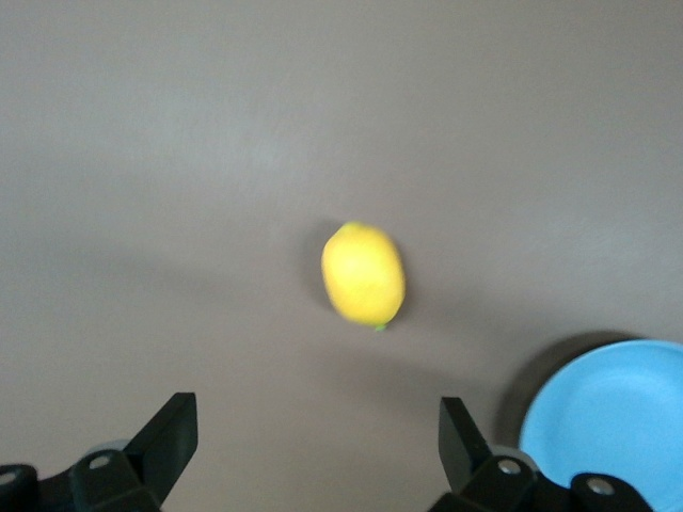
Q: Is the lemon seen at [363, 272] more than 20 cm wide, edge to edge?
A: no
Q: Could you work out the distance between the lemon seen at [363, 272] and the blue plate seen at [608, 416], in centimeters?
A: Close to 26.2 cm.
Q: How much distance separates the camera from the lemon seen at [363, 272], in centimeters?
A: Maybe 31.9 cm.
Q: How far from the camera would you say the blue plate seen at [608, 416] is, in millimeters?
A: About 367 mm from the camera.
